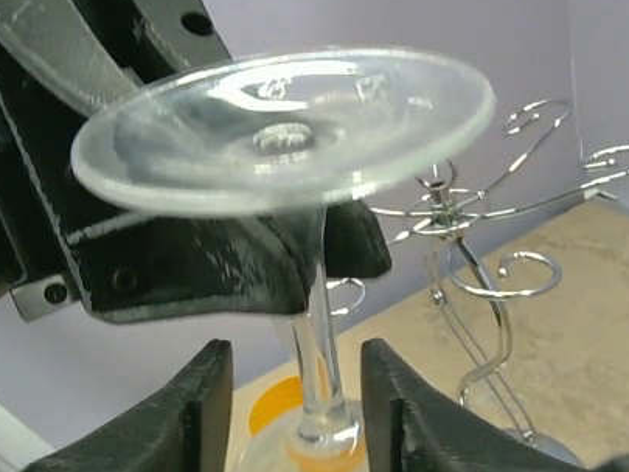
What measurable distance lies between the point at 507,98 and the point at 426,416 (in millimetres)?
840

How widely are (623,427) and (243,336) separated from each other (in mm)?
475

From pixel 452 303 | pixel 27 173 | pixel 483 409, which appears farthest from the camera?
pixel 452 303

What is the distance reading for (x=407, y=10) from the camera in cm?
76.6

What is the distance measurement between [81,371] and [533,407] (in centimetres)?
56.0

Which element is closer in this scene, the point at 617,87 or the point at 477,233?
the point at 617,87

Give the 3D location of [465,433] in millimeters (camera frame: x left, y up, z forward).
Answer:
(-21, -28, 85)

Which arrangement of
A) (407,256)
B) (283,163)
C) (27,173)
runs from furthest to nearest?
(407,256), (27,173), (283,163)

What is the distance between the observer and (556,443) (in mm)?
580

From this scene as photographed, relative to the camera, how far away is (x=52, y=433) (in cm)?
80.0

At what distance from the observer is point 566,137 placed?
92.9 cm

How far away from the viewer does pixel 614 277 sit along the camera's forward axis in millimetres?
769

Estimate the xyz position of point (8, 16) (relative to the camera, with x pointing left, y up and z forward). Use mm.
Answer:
(67, 48, 135)

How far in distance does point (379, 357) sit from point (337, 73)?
57mm

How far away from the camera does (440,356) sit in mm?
745

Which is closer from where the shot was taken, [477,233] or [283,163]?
[283,163]

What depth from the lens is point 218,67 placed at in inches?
5.00

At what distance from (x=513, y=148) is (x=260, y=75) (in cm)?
83.5

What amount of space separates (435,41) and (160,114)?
73.7cm

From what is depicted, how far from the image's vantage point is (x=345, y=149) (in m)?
0.095

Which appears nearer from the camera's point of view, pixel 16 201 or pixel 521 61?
pixel 16 201

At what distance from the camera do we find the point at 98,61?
5.32 inches

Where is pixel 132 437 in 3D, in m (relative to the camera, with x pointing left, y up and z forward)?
(0.026, -0.028, 0.083)
